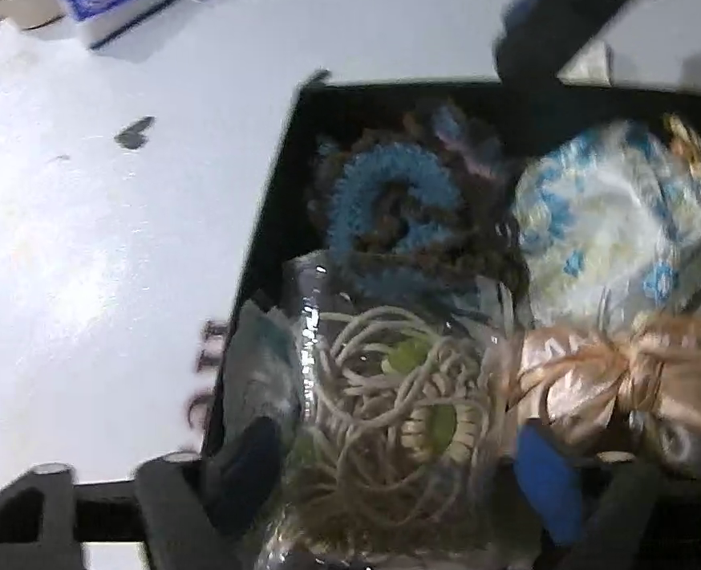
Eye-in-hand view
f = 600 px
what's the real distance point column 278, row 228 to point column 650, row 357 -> 134 millimetres
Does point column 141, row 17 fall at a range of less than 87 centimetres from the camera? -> yes
